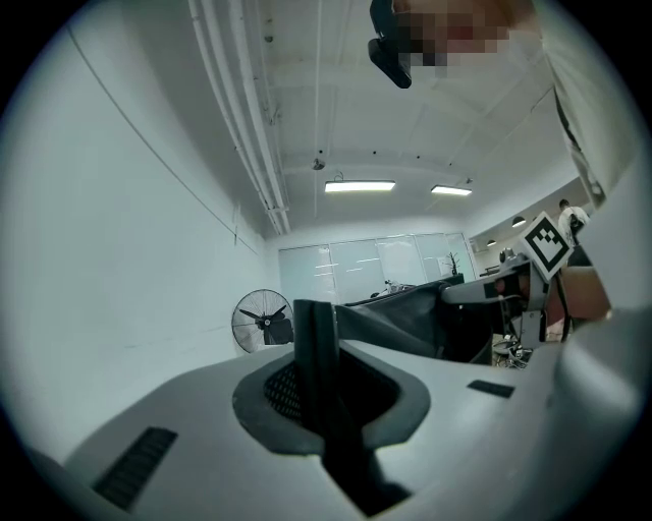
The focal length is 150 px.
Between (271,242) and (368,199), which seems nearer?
(271,242)

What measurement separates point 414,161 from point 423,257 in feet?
7.908

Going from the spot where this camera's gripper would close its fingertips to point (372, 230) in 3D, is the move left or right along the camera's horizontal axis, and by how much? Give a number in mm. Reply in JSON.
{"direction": "right", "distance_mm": 1109}

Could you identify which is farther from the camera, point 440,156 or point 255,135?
point 440,156

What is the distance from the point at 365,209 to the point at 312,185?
1.457 meters

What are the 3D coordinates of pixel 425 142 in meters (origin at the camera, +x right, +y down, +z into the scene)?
(2.117, -2.587, 2.478)

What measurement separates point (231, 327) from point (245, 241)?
1.302m

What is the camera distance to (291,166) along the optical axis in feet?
8.674

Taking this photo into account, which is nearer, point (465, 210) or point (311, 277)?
point (311, 277)

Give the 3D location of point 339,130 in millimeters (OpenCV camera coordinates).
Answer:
(229, -2349, 2235)

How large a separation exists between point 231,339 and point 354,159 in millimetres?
3592

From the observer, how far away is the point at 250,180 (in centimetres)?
265.5

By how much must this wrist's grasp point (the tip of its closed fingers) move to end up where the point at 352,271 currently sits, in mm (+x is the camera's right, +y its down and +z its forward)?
(571, 135, 3267)

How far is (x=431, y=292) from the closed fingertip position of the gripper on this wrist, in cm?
16.9

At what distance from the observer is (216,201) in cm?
143.3

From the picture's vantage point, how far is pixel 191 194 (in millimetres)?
993

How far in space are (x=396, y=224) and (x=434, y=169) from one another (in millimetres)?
1717

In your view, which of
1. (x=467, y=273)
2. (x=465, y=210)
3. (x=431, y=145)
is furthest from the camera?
(x=465, y=210)

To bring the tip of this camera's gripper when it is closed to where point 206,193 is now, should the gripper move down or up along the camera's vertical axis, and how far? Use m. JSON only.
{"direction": "up", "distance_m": 0.741}

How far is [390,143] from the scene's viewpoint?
8.380 ft

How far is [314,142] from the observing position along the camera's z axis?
2422mm

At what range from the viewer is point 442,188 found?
2.618 metres

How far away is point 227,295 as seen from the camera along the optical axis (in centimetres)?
149.9

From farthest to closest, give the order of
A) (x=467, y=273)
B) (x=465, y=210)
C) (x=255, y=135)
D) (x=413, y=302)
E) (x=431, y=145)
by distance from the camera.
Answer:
(x=465, y=210) → (x=467, y=273) → (x=431, y=145) → (x=255, y=135) → (x=413, y=302)

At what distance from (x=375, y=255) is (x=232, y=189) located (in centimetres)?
308.9

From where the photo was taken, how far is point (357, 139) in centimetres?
243.8

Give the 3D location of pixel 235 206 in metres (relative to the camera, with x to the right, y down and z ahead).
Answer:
(-1.305, -0.816, 1.952)
